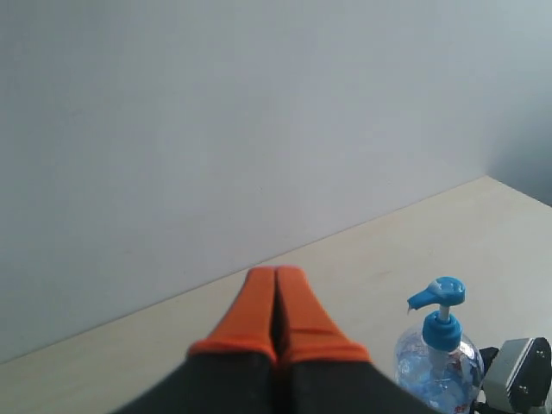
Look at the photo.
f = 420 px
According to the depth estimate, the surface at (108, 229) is 0.629 m from the camera.
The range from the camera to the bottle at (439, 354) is 0.426 m.
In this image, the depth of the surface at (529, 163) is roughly 1.174 m.
